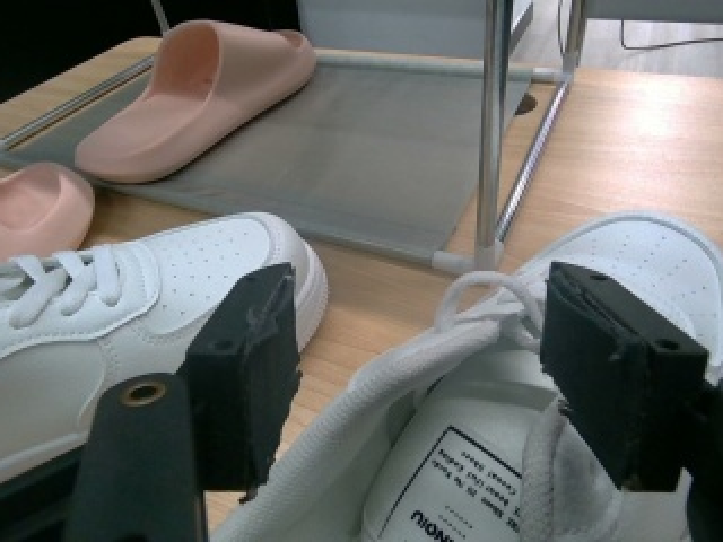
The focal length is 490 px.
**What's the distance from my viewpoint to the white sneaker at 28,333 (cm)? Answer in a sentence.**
The white sneaker at 28,333 has a depth from the camera of 18.1 centimetres.

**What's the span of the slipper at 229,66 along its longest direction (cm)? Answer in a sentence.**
The longest visible dimension of the slipper at 229,66 is 21.4 centimetres.

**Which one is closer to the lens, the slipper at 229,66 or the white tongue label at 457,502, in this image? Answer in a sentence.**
Looking at the slipper at 229,66 and the white tongue label at 457,502, the camera sits closer to the white tongue label.

